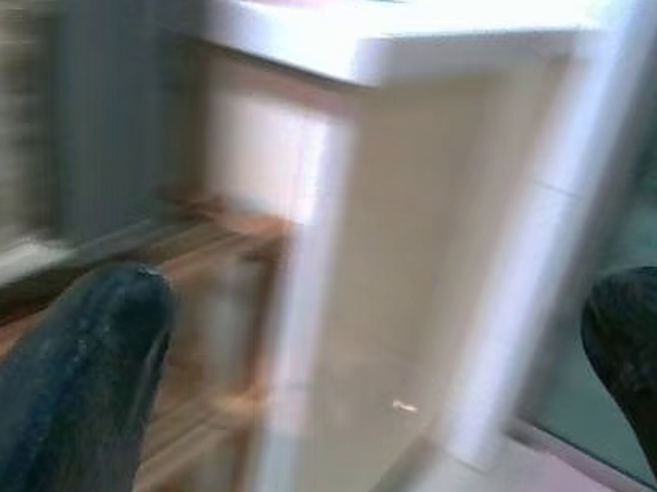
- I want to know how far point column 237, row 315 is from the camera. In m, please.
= 0.594
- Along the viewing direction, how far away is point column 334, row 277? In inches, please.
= 22.9
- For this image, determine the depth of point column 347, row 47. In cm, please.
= 46.7
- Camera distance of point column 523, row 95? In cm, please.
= 79.2
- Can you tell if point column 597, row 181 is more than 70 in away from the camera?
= No
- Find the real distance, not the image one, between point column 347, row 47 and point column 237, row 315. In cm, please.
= 26.4
